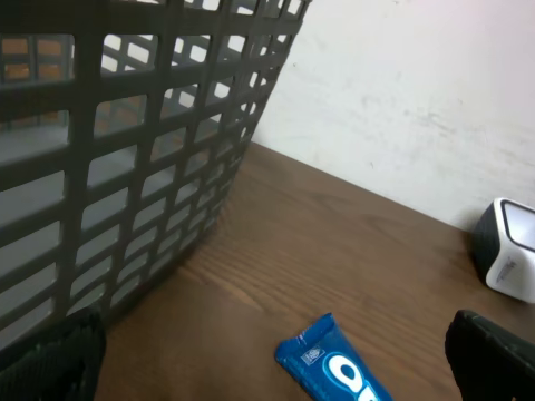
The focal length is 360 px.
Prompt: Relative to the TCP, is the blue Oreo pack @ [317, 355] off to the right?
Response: yes

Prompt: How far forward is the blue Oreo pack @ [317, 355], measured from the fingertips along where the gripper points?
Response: around 12.3 centimetres

